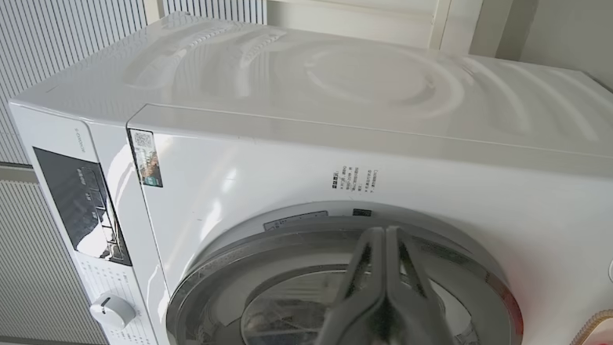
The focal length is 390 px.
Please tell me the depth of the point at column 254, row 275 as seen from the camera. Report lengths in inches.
Approximately 18.7 inches.

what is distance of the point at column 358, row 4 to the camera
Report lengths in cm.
Approximately 114.0 centimeters.

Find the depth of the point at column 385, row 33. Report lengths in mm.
Approximately 1156 millimeters.

